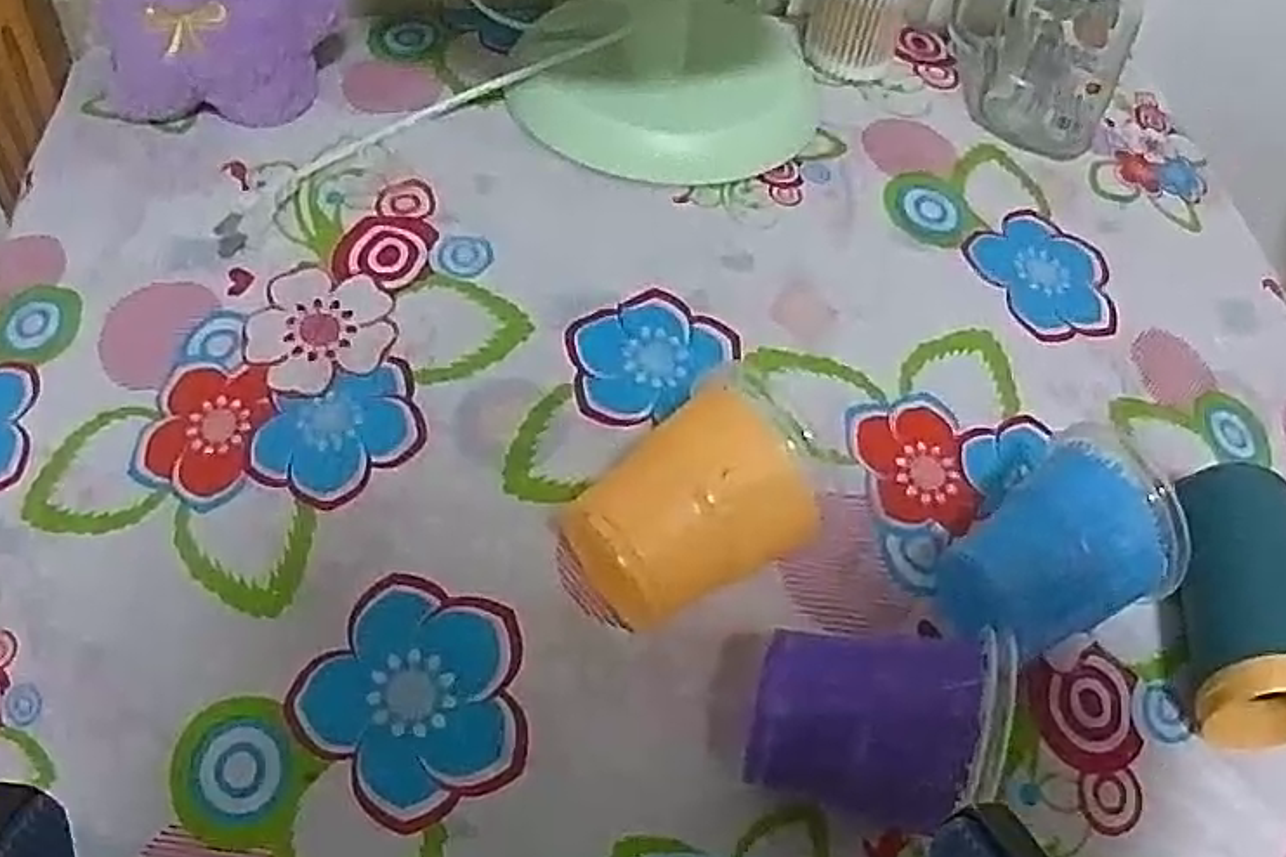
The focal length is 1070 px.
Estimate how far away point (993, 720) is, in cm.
29.3
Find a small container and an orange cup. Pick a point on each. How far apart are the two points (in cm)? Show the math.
Small container: at (1083, 540), depth ~ 34.2 cm
Orange cup: at (707, 500), depth ~ 35.6 cm
Offset in the image plane ~ 14.1 cm
Depth offset = 35.6 - 34.2 = 1.4 cm
Straight-line distance = sqrt(offset in the image plane**2 + depth offset**2) = sqrt(14.1**2 + 1.4**2) = 14.2 cm
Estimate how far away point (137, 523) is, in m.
0.42
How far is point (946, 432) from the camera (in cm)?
44.2
